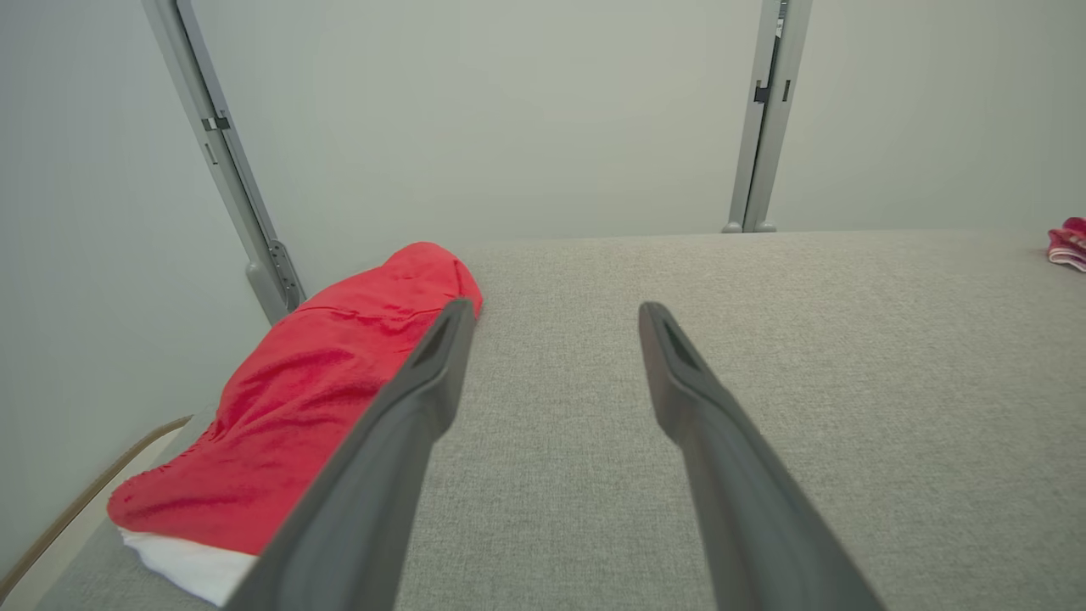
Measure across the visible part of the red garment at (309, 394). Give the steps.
Actual size ≈ 25.3 cm
Opposite edges: (173, 536), (447, 252)
Size in the image = √((447 − 173)² + (536 − 252)²) = 395 px
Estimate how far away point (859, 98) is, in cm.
71.3
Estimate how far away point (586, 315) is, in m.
0.343
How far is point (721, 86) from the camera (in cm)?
71.8
